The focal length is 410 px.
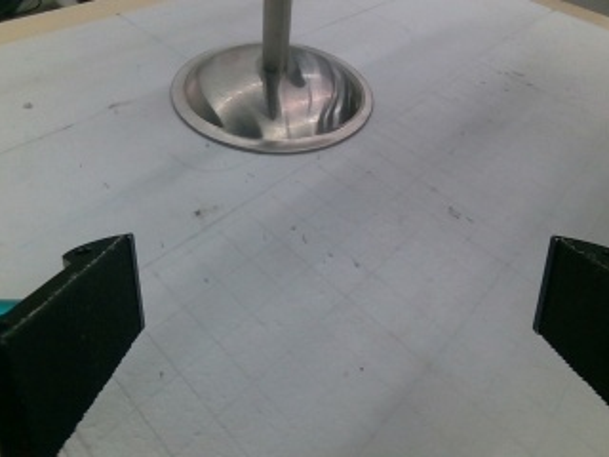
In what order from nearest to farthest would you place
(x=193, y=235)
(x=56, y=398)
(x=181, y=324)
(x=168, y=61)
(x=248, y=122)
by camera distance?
(x=56, y=398), (x=181, y=324), (x=193, y=235), (x=248, y=122), (x=168, y=61)

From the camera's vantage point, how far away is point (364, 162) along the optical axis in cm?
26.6

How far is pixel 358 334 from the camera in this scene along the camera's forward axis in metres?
0.189

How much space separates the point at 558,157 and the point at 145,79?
11.92 inches

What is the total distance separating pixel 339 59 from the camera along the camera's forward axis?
1.117 ft

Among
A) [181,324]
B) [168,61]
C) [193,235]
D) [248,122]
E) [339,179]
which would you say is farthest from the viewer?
[168,61]

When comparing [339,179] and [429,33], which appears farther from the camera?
[429,33]

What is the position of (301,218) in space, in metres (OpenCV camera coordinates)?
(-0.002, -0.006, 0.231)

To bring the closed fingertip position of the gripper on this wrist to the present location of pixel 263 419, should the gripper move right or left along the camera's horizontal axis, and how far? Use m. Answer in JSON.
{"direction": "left", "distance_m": 0.024}

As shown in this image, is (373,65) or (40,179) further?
(373,65)

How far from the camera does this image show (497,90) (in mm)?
342

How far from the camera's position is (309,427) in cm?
16.1

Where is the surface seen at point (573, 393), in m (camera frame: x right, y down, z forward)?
(0.117, 0.072, 0.180)

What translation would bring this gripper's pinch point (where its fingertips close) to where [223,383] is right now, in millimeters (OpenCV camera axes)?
(-41, 56, 54)

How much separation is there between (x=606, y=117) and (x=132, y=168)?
35.9 cm

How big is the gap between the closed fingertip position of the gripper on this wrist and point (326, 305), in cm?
8.7

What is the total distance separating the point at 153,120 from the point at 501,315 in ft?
0.782

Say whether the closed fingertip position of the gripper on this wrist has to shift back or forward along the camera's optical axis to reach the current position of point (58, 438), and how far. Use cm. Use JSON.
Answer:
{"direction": "back", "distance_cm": 4.7}

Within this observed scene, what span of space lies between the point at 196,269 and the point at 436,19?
1.221ft

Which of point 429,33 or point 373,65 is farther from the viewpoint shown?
point 429,33

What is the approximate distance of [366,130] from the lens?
11.35 inches

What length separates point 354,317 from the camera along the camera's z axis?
0.194 metres

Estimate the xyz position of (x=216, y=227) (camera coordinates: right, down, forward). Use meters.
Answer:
(-0.047, -0.001, 0.220)

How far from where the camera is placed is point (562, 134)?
31.0 centimetres

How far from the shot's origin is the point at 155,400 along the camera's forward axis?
161 mm

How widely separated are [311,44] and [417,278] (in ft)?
0.808

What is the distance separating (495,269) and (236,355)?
0.141 m
